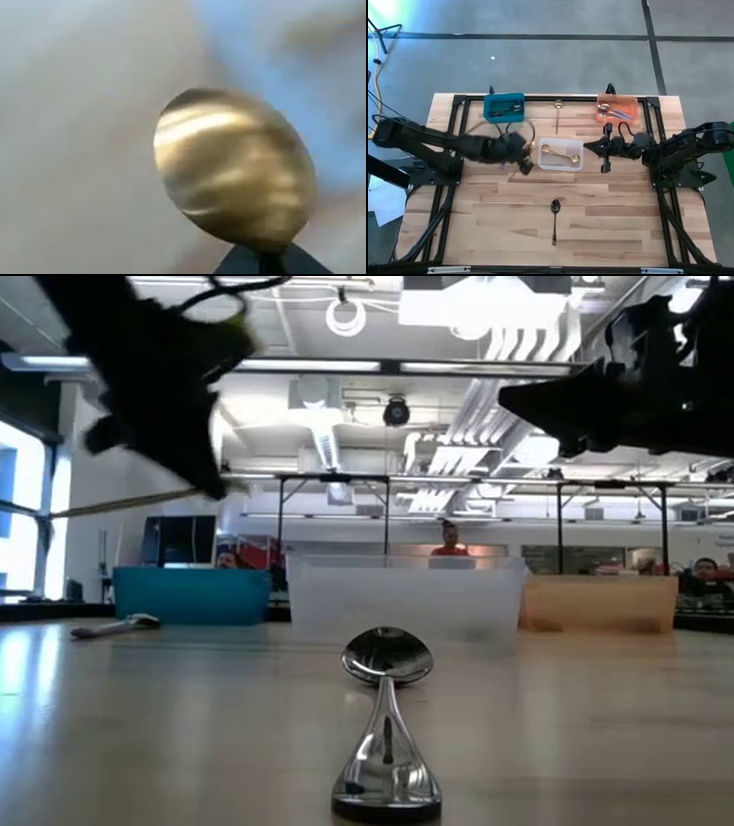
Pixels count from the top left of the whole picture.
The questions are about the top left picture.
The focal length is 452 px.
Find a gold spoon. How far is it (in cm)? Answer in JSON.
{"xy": [234, 169], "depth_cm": 8.8}
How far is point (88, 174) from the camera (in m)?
0.215
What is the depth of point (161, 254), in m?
0.208
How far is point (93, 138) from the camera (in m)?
0.220
